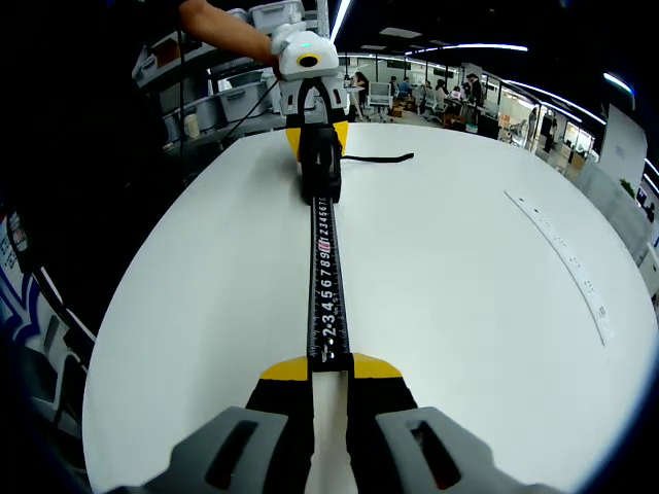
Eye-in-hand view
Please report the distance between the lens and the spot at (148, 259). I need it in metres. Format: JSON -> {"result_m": 0.201}
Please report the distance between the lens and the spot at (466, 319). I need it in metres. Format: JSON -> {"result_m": 0.136}
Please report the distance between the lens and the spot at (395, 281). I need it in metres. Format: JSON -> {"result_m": 0.167}
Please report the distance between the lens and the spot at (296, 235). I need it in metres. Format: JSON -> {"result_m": 0.213}
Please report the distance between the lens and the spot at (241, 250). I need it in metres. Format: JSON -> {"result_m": 0.202}
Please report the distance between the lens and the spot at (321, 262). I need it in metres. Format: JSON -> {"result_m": 0.172}
